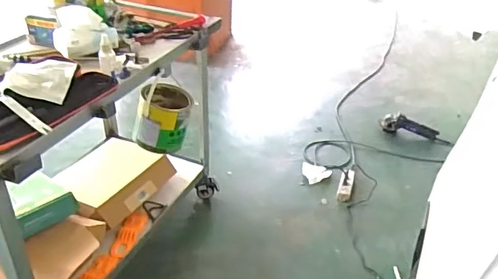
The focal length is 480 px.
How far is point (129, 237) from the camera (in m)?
1.62
